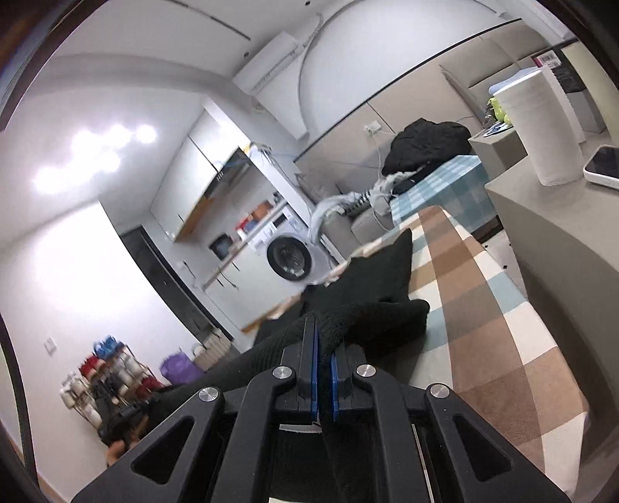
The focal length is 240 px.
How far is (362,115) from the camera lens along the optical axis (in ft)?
7.547

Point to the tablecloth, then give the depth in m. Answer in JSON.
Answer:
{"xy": [484, 310], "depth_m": 0.215}

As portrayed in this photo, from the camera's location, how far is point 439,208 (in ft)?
1.851

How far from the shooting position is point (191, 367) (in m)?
1.548

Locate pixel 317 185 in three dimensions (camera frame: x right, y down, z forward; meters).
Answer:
(-0.003, -0.832, 2.336)

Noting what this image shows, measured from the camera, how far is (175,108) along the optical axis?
1828 mm

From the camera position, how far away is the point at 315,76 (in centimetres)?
217.7

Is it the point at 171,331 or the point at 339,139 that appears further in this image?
the point at 339,139

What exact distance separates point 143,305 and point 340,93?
121.07 inches

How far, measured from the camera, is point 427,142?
1579 mm

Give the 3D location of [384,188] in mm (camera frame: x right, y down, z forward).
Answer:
(526, -620, 1745)

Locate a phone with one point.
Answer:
(604, 166)

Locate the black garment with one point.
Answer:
[371, 310]

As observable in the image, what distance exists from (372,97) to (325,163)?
3.299ft

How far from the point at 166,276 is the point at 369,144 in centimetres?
312.0

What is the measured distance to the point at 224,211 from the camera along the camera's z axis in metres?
3.088

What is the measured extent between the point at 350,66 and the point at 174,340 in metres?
3.497

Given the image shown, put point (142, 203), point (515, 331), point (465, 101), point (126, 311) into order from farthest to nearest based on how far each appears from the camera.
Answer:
point (142, 203), point (465, 101), point (126, 311), point (515, 331)

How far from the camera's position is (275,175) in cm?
225.1

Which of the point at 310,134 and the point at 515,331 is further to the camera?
the point at 310,134
